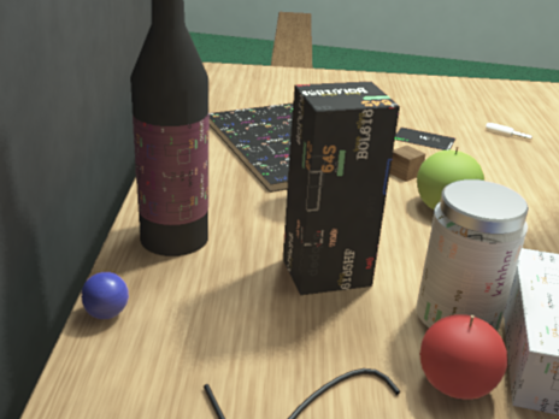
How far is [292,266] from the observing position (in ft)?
2.252

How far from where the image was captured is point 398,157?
0.892 meters

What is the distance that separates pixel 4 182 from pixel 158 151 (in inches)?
5.74

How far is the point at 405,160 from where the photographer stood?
0.884 meters

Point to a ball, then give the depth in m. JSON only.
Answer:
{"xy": [105, 295], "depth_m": 0.596}

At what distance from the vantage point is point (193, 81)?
631 mm

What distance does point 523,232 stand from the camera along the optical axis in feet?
1.886

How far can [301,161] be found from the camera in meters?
0.622

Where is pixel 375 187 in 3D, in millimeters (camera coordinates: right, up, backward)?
(89, 21, -626)

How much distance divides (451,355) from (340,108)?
0.726 ft

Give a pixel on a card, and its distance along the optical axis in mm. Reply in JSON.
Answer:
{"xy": [424, 139], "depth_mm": 1018}

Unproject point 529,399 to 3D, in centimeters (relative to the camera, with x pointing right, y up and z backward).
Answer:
(20.2, -15.3, -54.9)

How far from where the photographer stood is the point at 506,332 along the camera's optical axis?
630 mm

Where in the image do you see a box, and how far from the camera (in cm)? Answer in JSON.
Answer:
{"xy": [337, 184], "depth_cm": 61.3}

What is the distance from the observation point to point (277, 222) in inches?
31.03
